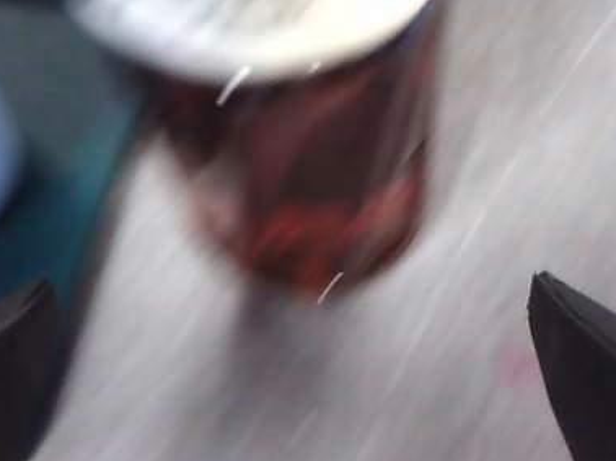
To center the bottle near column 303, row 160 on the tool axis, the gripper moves 1 mm to the right and 21 mm up.
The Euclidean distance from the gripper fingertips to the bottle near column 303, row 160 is 24 mm.
